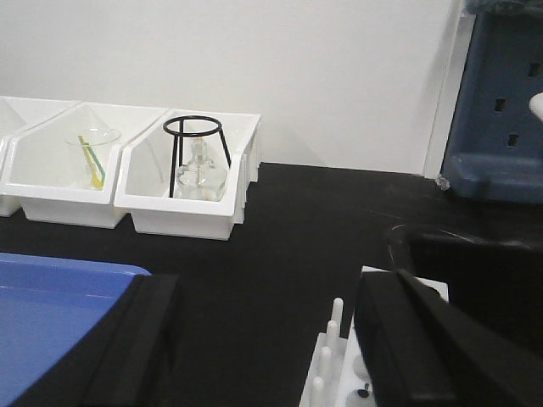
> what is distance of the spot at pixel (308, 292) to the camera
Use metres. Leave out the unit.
0.469
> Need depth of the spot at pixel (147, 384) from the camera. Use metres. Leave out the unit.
0.078
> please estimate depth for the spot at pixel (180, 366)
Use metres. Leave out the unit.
0.381
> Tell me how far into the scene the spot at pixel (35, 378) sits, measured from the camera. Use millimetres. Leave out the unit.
370
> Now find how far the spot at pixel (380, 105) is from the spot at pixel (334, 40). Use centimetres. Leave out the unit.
13.2
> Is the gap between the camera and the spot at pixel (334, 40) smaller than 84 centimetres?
yes
